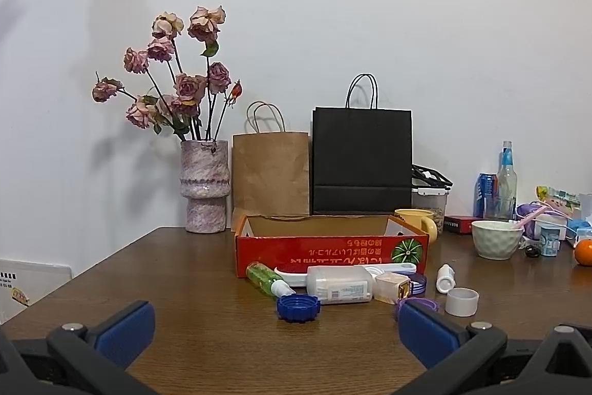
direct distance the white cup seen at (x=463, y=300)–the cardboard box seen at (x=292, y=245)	11 inches
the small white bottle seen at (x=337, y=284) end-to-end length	4 inches
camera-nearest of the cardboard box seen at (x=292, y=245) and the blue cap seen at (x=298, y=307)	the blue cap
